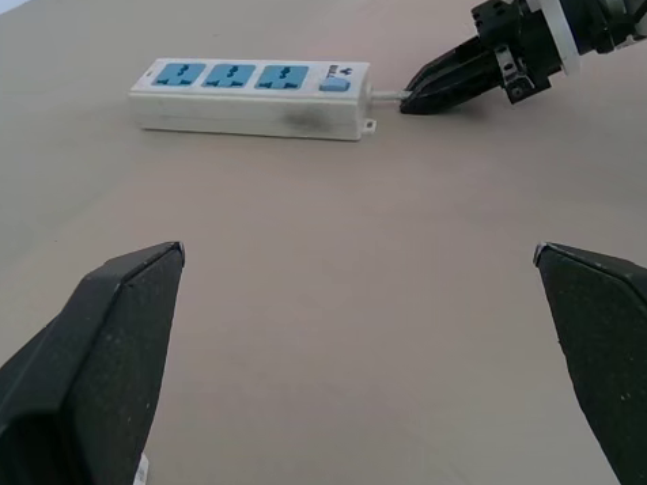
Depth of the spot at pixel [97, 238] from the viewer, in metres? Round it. About 0.33 metres from the camera.
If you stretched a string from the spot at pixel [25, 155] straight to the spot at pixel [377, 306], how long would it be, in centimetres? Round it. I'd say 30 centimetres.
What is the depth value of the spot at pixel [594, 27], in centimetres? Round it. I'd say 33 centimetres.
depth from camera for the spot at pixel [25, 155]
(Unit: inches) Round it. Roughly 16 inches.
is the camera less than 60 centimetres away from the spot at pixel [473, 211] Yes
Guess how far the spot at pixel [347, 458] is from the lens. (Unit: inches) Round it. It's about 9 inches away.
